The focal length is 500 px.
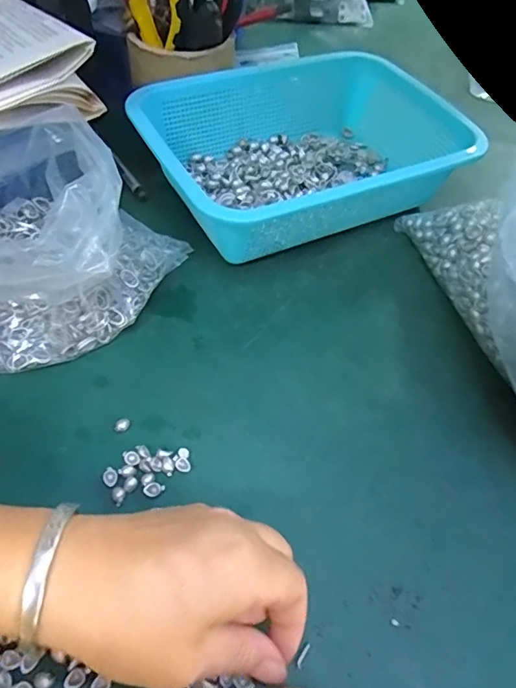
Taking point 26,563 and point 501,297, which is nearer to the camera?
point 26,563

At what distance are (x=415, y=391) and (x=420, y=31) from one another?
0.63 m

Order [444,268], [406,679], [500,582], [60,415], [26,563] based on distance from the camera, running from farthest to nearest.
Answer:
[444,268]
[60,415]
[500,582]
[406,679]
[26,563]

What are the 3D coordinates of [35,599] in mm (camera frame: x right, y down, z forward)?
(-80, 92, 181)

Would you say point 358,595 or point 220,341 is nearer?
point 358,595

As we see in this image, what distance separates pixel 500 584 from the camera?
0.27 metres

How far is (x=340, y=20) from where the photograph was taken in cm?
69.7

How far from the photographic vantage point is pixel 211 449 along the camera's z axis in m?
0.31

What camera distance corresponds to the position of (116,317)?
34.8 cm

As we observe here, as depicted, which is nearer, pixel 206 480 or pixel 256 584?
pixel 256 584

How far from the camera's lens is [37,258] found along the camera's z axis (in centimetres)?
27.9

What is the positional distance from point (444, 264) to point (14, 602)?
1.152 feet

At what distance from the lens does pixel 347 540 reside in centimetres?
28.2

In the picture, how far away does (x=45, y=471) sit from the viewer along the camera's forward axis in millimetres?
292

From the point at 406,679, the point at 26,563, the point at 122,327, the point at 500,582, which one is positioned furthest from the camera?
the point at 122,327

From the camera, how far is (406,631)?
0.26 m

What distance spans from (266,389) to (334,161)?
0.875ft

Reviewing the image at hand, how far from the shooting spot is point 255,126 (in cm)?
49.0

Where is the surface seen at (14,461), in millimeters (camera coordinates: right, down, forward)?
(-142, 69, 294)

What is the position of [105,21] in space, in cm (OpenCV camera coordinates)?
(-15.9, -33.7, 52.7)

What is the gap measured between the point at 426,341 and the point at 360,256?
0.322ft

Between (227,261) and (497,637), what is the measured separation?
299mm

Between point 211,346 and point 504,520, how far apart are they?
0.21m
